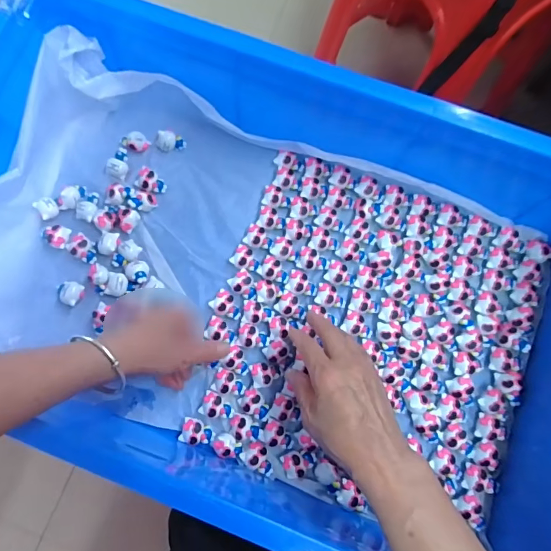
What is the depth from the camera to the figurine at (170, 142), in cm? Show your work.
Edge pixels: (154, 143), (185, 143)
Actual span across the view ~ 3.8 cm
Span in the image = 185 - 154 = 31 px
Focal length ~ 420 px
Distance from the camera = focal length * actual span / span in the image = 420 * 3.8 / 31 = 51.5 cm
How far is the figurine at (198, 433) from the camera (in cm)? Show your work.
Edge pixels: (179, 433), (214, 433)
Actual span across the view ~ 3.6 cm
Span in the image = 214 - 179 = 35 px
Distance from the camera = focal length * actual span / span in the image = 420 * 3.6 / 35 = 43.2 cm
